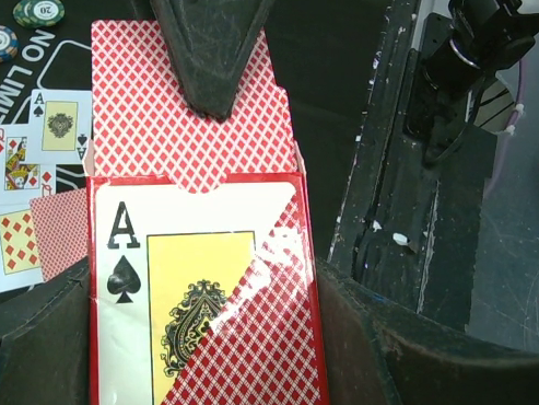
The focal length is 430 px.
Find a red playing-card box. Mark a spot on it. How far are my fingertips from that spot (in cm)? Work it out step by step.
Where the fingertips would meet: at (208, 262), depth ≈ 14.9 cm
Red playing-card box: at (167, 143), depth ≈ 13.1 cm
Forward = object depth − fingertip depth = 13.1 − 14.9 = -1.8 cm
Right of the fingertips ≈ -1.2 cm
Down from the fingertips ≈ -3.8 cm
Straight-line distance = √(forward² + right² + down²) = √((-1.8)² + (-1.2)² + (-3.8)²) = 4.4 cm
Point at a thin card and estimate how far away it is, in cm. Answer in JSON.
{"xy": [19, 180], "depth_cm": 41.7}
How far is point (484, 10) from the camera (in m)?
0.414
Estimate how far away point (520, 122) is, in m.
0.535
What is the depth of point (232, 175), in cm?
12.9
